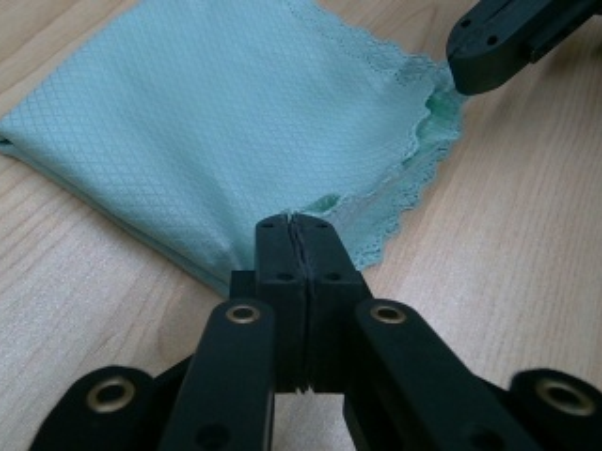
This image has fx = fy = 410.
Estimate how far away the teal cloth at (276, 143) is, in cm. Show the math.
True size ≈ 12.3 cm
Edge pixels: (100, 31), (397, 220)
Size in the image = √((397 - 100)² + (220 - 31)²) = 352 px
Distance = focal length × true size / size in the image = 410 × 12.3 / 352 = 14.3 cm
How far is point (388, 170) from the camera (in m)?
0.133
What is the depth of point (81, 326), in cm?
10.9
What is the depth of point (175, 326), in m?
0.112
